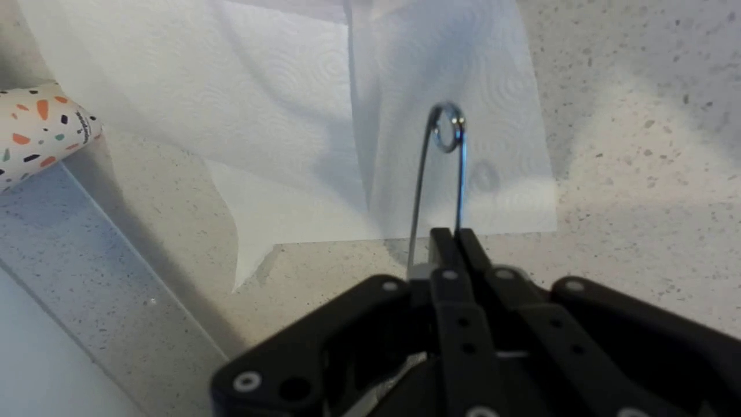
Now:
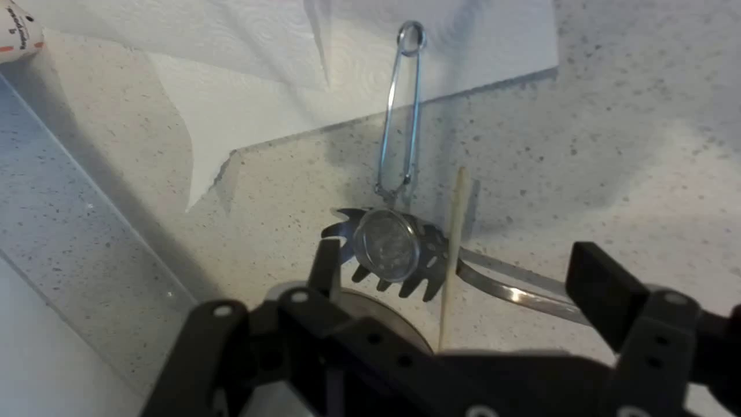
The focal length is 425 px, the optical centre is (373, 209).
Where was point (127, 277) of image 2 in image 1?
[162, 332]
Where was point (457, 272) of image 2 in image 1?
hidden
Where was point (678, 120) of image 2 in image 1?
[647, 271]
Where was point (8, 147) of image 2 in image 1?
[60, 220]
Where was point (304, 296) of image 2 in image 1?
on the gripper
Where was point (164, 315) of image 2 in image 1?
[193, 365]
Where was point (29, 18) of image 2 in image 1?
[92, 118]
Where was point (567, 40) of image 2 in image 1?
[565, 208]
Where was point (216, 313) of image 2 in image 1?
on the gripper
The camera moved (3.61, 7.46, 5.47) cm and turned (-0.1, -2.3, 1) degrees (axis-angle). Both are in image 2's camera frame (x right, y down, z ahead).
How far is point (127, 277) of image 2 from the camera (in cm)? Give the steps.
In image 1: (162, 332)
Lens distortion: small
Without the rotation = (162, 332) rotated by (0.1, 2.3, -1) degrees = (185, 332)
Disparity in x = 185 - 127 = 58 px
Pixels from centre = 185 - 373 = -188 px
Depth = (focal length × move right - pixels from centre × move ahead) / disparity = (425 × 3.61 - (-188) × 5.47) / 58 = (1534.25 - (-1028.36)) / 58 = 2562.61 / 58 = 44.2 cm
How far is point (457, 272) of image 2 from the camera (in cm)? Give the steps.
In image 1: hidden, so can't triangulate
Depth ≈ 29.5 cm
